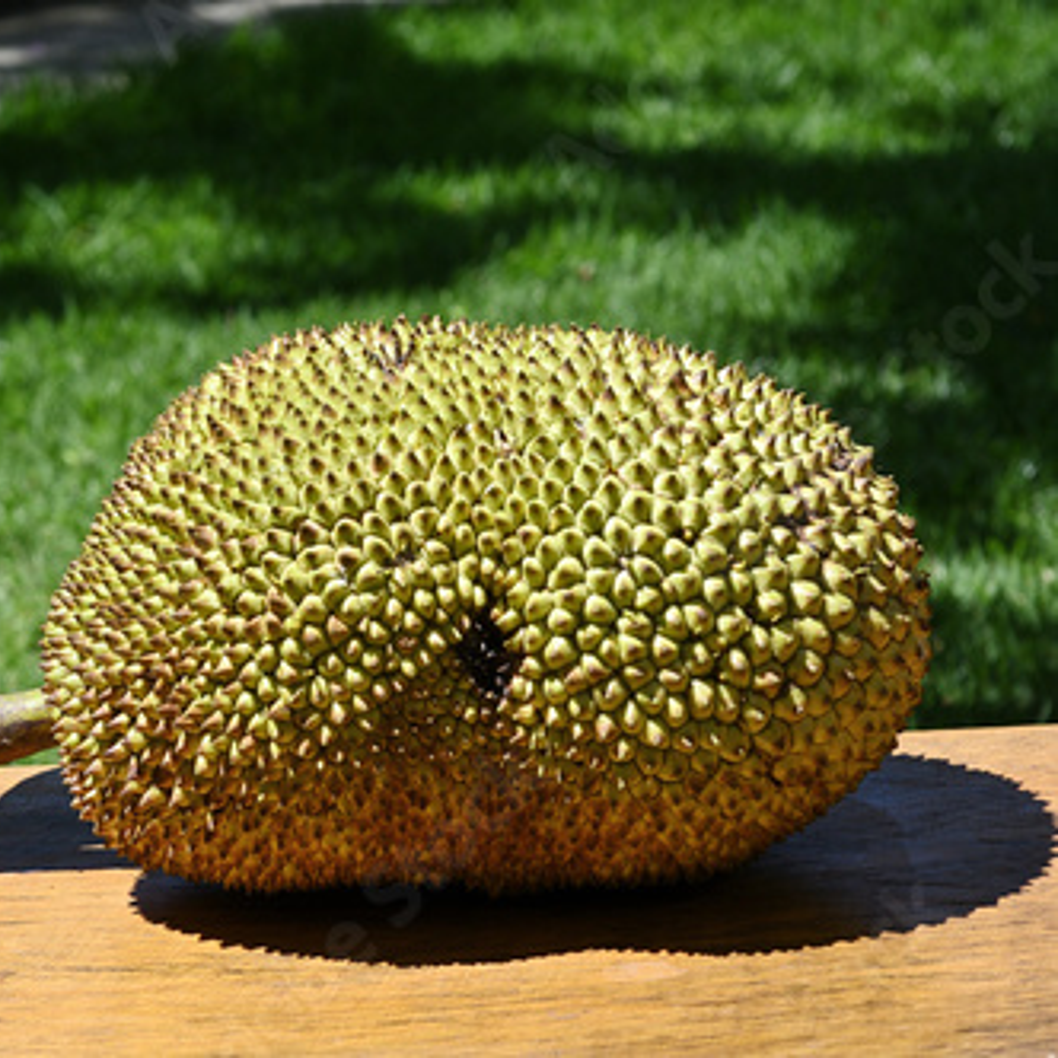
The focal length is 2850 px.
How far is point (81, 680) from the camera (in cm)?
81.5
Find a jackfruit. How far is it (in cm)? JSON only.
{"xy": [482, 619], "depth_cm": 79.0}
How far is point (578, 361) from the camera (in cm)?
81.5
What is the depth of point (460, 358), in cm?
81.9
